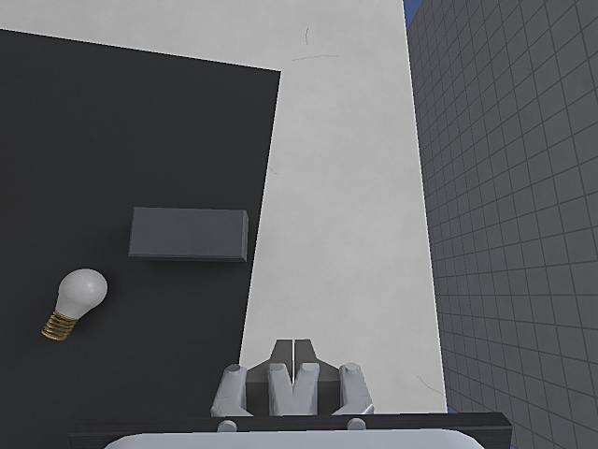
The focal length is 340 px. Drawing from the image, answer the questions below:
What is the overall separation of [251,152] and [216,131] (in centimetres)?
3.0

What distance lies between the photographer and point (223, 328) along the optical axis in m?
0.217

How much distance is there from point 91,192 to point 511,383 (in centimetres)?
66.0

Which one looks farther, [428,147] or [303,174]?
[428,147]

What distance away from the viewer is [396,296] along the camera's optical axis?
0.229 meters

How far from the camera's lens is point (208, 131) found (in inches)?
9.59

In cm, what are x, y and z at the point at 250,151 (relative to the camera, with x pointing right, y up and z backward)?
(-3.5, 5.3, -24.3)

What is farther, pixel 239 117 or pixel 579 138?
pixel 579 138

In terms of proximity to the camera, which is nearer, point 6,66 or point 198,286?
point 198,286

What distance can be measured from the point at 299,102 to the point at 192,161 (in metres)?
0.091

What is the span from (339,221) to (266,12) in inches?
6.96

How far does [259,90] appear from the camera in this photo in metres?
0.253

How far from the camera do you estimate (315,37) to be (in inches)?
10.49

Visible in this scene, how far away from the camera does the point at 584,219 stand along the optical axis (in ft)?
1.397

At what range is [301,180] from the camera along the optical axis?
0.792 feet

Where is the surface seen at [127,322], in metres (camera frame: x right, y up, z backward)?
(-0.108, -0.062, -0.213)

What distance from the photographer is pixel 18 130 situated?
233 mm
